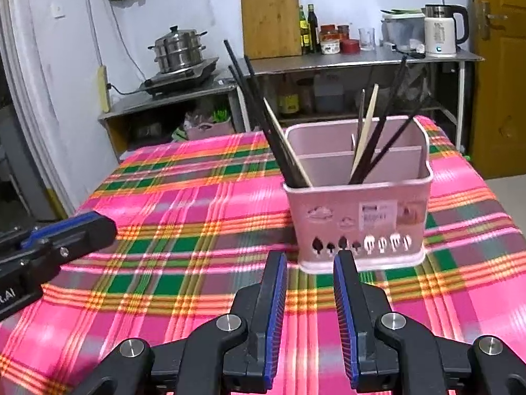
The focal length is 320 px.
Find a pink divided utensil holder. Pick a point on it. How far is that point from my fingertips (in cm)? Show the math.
Where the fingertips would meet: pixel (310, 269), depth ≈ 12.9 cm
Pink divided utensil holder: pixel (376, 218), depth ≈ 31.6 cm
Ahead = object depth − fingertip depth = 31.6 − 12.9 = 18.7 cm
Right of the fingertips ≈ 6.9 cm
Down from the fingertips ≈ 0.0 cm
Distance = √(ahead² + right² + down²) = √(18.7² + 6.9² + 0.0²) = 19.9 cm
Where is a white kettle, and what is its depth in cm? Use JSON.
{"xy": [443, 41], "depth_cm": 120.0}
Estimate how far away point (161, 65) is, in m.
1.391
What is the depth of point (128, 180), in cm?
61.9
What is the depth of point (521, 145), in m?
1.539
